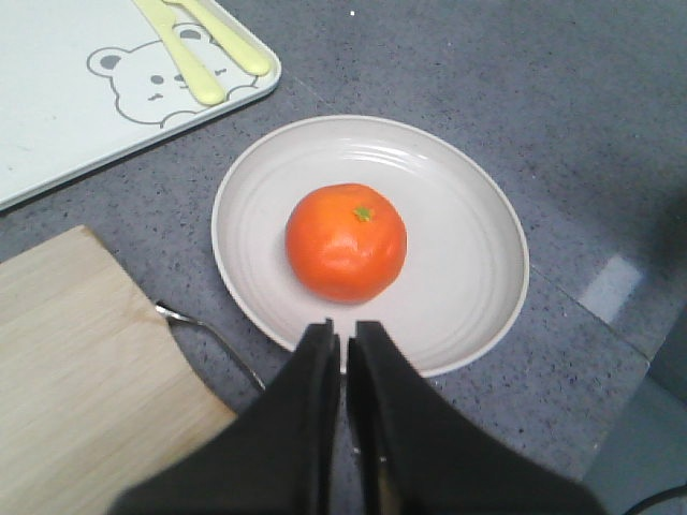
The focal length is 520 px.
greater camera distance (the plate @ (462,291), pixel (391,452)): The plate @ (462,291)
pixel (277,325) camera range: 0.299 metres
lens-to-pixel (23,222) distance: 0.316 metres
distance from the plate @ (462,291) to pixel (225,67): 0.255 metres
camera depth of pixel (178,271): 0.317 metres
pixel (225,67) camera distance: 0.423 metres
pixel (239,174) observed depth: 0.341 metres
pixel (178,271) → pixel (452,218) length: 0.189 metres
